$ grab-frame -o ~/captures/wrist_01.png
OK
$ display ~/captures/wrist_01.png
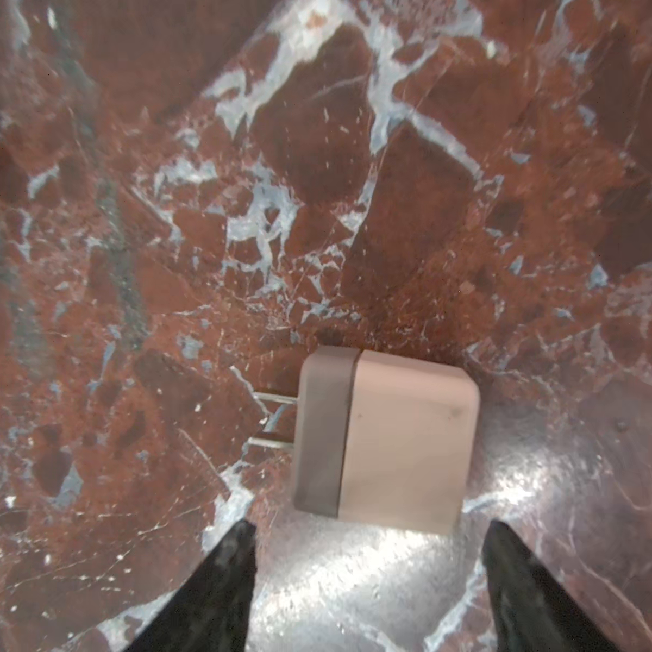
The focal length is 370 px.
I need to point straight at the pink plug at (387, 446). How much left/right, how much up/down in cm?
Right 0.7 cm, up 1.7 cm.
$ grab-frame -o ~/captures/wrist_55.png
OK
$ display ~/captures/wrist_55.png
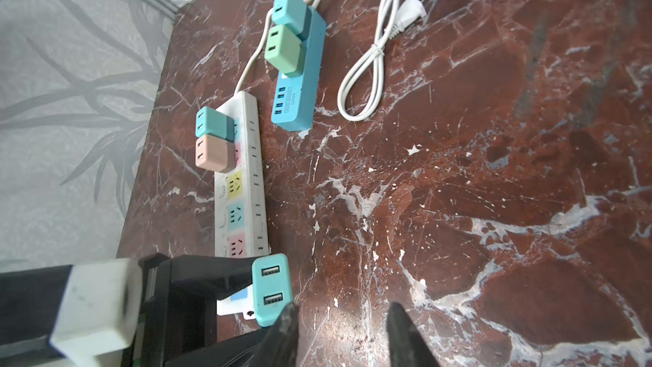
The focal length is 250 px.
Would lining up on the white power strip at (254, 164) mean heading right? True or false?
False.
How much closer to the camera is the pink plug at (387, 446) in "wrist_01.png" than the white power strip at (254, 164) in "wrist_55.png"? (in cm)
26.6 cm.
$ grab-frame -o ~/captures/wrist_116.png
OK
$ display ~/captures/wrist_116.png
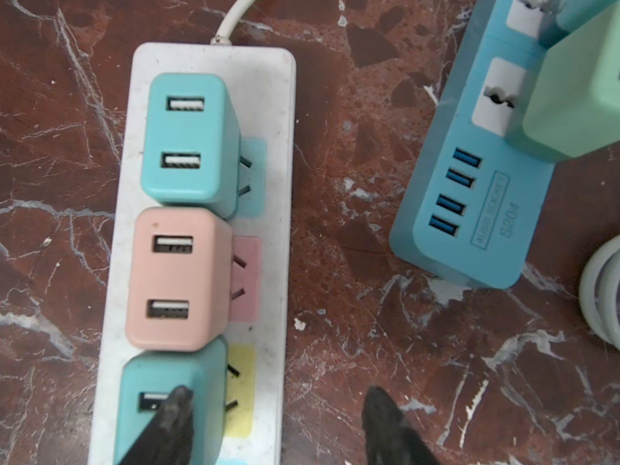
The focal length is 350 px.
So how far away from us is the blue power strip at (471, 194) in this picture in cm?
15.4 cm.
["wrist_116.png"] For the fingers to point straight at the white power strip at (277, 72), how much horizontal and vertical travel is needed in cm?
Right 0.4 cm, up 6.6 cm.
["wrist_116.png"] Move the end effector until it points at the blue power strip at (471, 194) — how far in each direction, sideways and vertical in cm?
Right 9.0 cm, up 2.3 cm.
